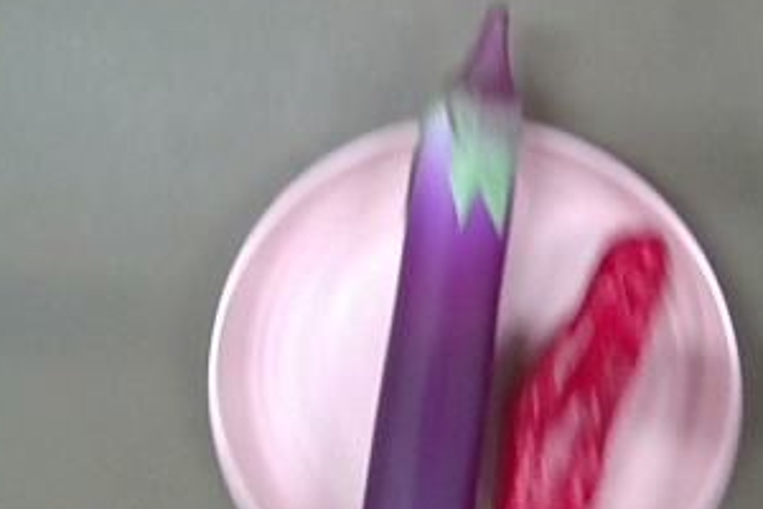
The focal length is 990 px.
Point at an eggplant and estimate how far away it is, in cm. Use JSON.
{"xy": [431, 418], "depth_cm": 34.0}
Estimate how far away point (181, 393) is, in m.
0.403
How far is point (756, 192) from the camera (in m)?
0.376
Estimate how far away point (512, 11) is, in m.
0.378
